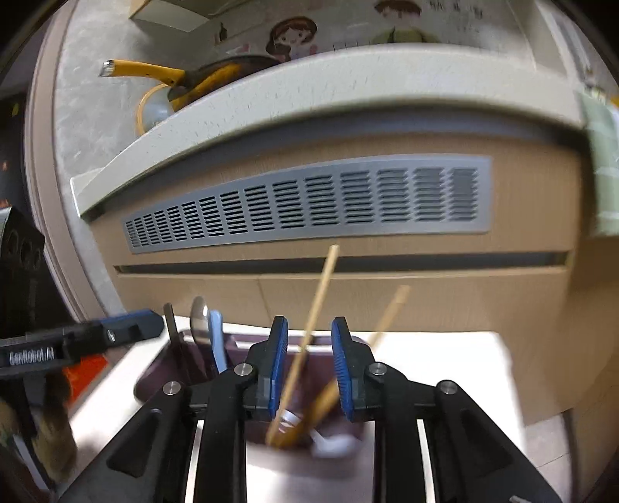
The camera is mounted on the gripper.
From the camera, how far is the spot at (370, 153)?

About 21 cm.

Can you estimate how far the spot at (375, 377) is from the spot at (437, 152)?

About 21 cm.

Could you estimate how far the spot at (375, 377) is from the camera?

About 8 cm.

